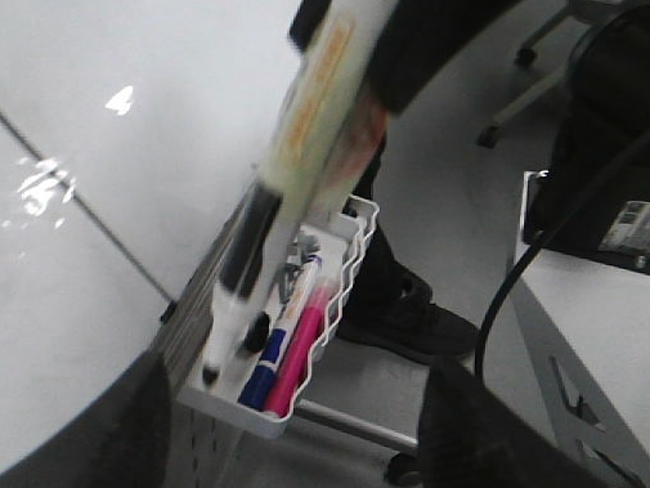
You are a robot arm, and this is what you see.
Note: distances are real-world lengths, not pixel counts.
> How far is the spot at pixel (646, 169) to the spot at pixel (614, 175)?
1.8 centimetres
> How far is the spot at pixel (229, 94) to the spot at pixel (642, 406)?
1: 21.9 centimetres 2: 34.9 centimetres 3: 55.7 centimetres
2: 34.9 centimetres
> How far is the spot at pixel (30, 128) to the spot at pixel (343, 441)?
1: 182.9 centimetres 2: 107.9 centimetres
2: 107.9 centimetres
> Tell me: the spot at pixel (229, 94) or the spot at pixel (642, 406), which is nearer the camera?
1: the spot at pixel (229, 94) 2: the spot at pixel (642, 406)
1: the spot at pixel (229, 94)
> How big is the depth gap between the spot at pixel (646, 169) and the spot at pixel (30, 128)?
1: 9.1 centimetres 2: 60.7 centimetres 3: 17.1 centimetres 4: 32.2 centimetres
3: 17.1 centimetres
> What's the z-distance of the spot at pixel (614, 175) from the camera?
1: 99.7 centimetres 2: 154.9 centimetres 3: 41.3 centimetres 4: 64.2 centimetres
3: 41.3 centimetres
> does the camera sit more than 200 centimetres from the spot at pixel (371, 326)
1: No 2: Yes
1: No
